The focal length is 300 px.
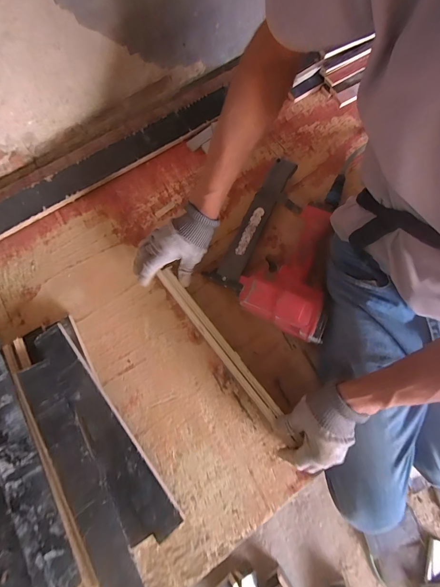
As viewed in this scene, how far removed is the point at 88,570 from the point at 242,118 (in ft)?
2.181

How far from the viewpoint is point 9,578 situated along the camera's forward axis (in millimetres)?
453

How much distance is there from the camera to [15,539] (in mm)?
468

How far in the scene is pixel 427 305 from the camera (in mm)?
409

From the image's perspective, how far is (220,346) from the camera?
53.0cm

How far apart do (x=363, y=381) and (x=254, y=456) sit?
0.809ft

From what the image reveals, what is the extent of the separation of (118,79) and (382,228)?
24.31 inches

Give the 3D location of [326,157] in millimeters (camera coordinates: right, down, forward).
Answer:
(247, -315, 641)

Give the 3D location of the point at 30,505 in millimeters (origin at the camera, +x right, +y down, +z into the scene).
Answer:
(-268, 296, 491)

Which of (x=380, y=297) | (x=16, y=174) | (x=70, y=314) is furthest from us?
(x=16, y=174)

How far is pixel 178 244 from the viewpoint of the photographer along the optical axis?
491 mm

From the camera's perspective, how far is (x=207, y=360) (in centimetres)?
57.0

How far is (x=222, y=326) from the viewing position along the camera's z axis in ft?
1.896

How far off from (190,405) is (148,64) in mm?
707

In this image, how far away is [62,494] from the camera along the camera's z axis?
48.5cm

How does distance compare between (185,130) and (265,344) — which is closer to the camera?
(265,344)

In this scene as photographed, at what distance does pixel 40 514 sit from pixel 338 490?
1.462 feet

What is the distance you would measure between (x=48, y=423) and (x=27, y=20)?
0.639m

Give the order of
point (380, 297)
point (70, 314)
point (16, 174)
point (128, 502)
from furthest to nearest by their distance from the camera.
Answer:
1. point (16, 174)
2. point (70, 314)
3. point (128, 502)
4. point (380, 297)

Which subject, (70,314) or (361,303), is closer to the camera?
(361,303)

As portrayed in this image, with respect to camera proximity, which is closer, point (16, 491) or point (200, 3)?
point (16, 491)

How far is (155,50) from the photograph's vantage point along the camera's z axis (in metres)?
0.588

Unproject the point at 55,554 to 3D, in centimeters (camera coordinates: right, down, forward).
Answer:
(-22.6, 35.4, 48.3)
